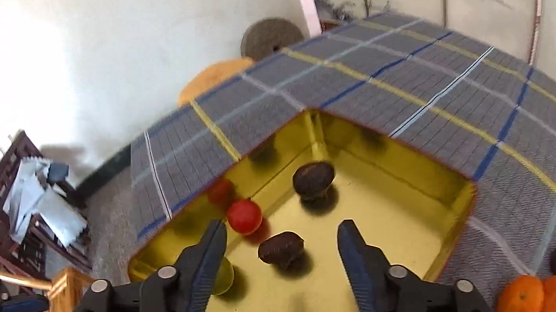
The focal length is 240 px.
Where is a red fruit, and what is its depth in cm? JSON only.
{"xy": [244, 215], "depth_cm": 19.9}
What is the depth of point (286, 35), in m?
1.50
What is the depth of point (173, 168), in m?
0.31
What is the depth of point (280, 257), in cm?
16.7
